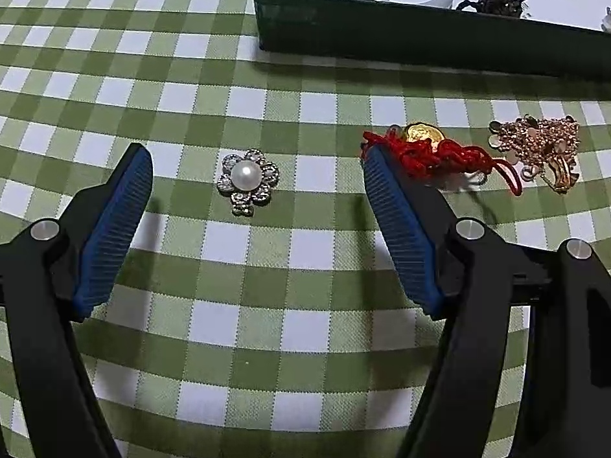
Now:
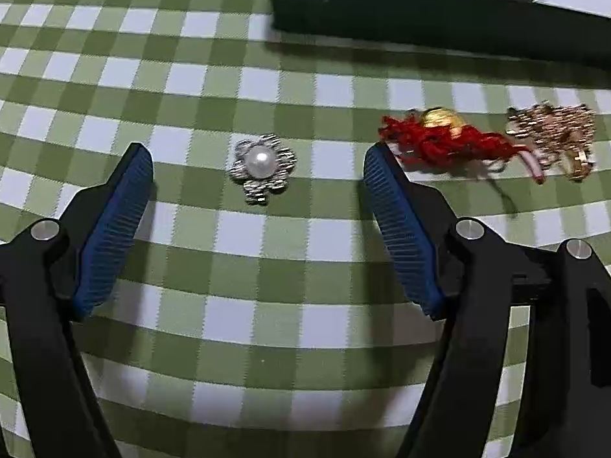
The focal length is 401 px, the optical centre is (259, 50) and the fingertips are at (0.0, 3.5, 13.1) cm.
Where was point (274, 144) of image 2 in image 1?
[259, 159]
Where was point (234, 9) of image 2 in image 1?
[224, 31]
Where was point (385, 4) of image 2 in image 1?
[370, 25]
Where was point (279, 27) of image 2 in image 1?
[266, 48]
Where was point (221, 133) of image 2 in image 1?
[210, 148]
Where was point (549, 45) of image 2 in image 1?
[534, 59]
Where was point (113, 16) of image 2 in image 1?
[110, 37]
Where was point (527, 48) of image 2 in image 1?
[512, 63]
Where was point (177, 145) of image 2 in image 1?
[168, 159]
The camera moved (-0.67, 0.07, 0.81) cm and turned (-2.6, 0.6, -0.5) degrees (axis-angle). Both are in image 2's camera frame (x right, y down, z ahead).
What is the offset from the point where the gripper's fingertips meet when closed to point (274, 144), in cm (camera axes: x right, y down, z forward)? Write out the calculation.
In image 1: (259, 159)
Lens distortion: small
Corrected for the turn = (259, 159) rotated by (2.6, -0.6, 0.5) degrees = (254, 140)
Disparity in x = 254 - 274 = -20 px
Pixels from centre = 254 - 259 = -5 px
Depth = (focal length * move right - pixels from centre * move ahead) / disparity = (401 * (-0.67) - (-5) * 0.81) / (-20) = (-268.67 - (-4.05)) / (-20) = -264.62 / (-20) = 13.2 cm
Right of the camera = (x - centre x) * depth / focal length = (274 - 259) * 13.2 / 401 = 0.5 cm
Down from the camera = (y - centre y) * depth / focal length = (144 - 50) * 13.2 / 401 = 3.1 cm
Offset = (right, down, depth) - fingertips = (0.5, 3.1, 13.2) - (0.0, 3.5, 13.1) = (0.5, -0.4, 0.1) cm
Is that point where the fingertips would close? yes
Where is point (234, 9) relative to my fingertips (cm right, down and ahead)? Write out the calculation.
In image 1: (224, 31)
Lens distortion: small
Corrected for the turn = (224, 31) rotated by (2.6, -0.6, 0.5) degrees = (220, 12)
Disparity in x = 220 - 234 = -14 px
Pixels from centre = 220 - 259 = -39 px
Depth = (focal length * move right - pixels from centre * move ahead) / disparity = (401 * (-0.67) - (-39) * 0.81) / (-14) = (-268.67 - (-31.59)) / (-14) = -237.08 / (-14) = 16.9 cm
Right of the camera = (x - centre x) * depth / focal length = (234 - 259) * 16.9 / 401 = -1.1 cm
Down from the camera = (y - centre y) * depth / focal length = (9 - 50) * 16.9 / 401 = -1.7 cm
Offset = (right, down, depth) - fingertips = (-1.1, -1.7, 16.9) - (0.0, 3.5, 13.1) = (-1.1, -5.2, 3.8) cm
Is that point where the fingertips would close? no
